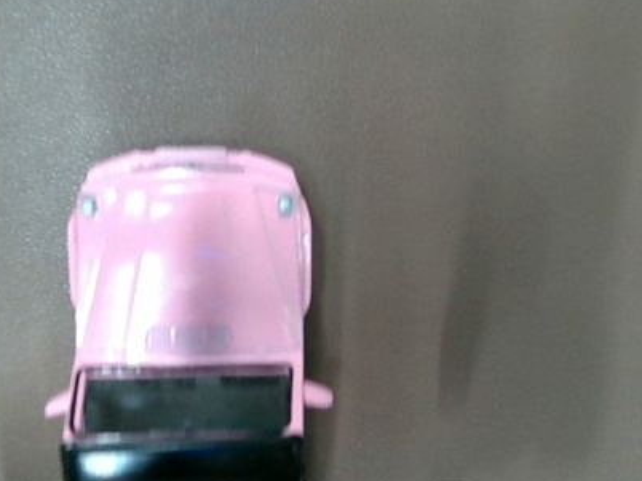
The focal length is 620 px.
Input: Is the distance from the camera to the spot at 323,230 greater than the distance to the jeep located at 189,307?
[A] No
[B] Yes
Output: B
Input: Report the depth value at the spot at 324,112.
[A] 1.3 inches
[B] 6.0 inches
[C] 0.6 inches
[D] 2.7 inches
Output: B
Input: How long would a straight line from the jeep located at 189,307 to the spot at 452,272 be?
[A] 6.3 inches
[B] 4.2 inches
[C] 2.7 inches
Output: C
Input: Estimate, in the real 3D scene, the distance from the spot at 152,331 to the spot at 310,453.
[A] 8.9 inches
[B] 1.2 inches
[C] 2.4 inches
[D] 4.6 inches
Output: C
